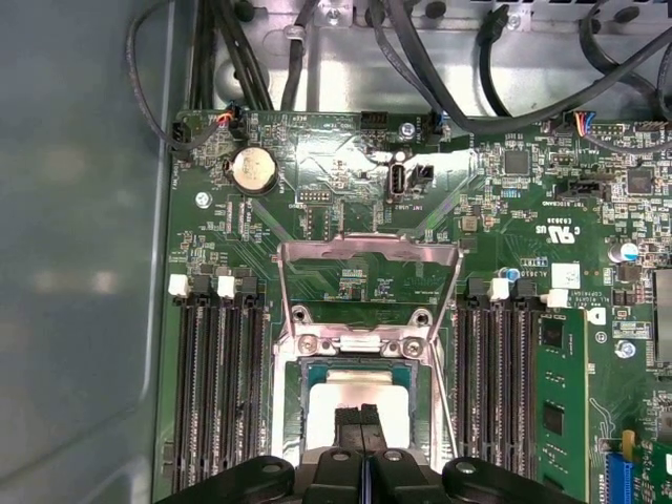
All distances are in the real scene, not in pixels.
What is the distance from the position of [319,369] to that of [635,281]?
5.89 inches

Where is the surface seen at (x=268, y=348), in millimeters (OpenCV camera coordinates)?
(-29, 41, 187)

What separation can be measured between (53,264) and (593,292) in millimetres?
213

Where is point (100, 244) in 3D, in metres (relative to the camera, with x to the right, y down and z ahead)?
(-0.082, -0.004, 0.145)

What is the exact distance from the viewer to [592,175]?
0.632ft

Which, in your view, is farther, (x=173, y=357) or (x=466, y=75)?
(x=466, y=75)

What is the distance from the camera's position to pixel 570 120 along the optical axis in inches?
7.22

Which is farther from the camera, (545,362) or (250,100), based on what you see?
(250,100)

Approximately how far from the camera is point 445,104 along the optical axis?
16.6 cm

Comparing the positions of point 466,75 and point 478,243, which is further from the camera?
point 466,75

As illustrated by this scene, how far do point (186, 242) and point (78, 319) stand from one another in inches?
2.63

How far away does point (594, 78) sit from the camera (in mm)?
212

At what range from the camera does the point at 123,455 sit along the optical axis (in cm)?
16.3

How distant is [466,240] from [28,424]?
0.173 m

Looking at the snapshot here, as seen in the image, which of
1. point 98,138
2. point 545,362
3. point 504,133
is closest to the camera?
point 98,138

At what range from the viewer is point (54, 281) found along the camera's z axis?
0.121m

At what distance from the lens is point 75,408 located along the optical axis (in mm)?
132

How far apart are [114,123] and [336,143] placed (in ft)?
0.305

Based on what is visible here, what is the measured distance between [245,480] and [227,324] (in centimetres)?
9.7

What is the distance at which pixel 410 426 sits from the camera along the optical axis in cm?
18.1

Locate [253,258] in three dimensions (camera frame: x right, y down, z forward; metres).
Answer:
(-0.037, 0.001, 0.192)

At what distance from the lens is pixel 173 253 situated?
0.630 ft

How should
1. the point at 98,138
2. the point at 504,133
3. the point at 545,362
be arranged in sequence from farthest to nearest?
the point at 504,133 > the point at 545,362 > the point at 98,138
